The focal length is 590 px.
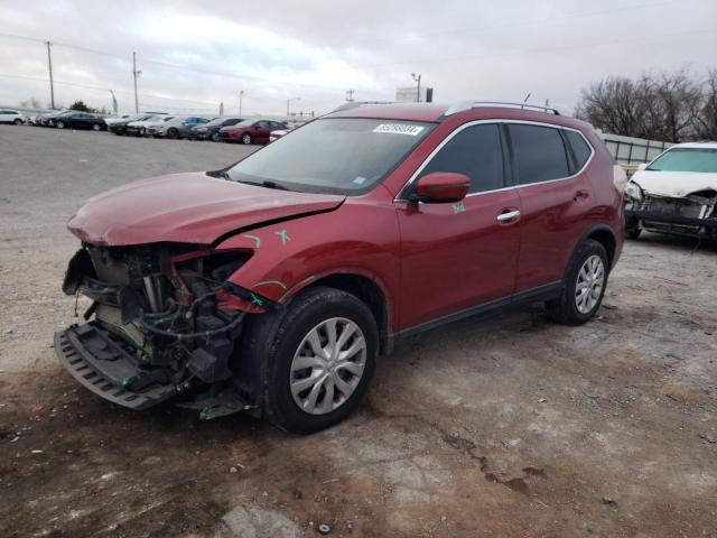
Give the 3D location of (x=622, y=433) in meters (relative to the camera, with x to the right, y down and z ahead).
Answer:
(1.57, 0.98, 3.48)

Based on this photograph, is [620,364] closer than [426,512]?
No

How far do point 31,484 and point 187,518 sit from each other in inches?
32.4

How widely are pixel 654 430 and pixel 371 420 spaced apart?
67.3 inches

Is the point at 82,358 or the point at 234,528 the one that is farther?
the point at 82,358

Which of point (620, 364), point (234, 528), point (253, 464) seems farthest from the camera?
point (620, 364)

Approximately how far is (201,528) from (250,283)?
3.62 feet

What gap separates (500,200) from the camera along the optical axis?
4.16 metres

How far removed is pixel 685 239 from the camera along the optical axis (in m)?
10.7

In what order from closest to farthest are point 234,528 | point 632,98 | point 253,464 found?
1. point 234,528
2. point 253,464
3. point 632,98

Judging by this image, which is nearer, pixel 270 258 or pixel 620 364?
pixel 270 258

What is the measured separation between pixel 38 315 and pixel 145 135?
31.3 meters

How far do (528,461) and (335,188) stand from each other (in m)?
1.90

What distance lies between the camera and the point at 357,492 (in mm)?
2809

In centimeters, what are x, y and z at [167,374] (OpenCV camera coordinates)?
(-101, 56, 308)

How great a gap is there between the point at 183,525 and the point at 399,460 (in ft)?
3.71

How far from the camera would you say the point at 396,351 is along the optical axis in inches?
181

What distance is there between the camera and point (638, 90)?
57.3 metres

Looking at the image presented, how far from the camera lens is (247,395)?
3.04 meters

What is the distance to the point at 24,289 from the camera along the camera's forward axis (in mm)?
5484

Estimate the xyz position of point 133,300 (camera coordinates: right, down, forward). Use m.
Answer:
(-1.19, 0.17, 3.10)

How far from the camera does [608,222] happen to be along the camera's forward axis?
538 cm

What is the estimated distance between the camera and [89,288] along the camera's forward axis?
3.52 metres
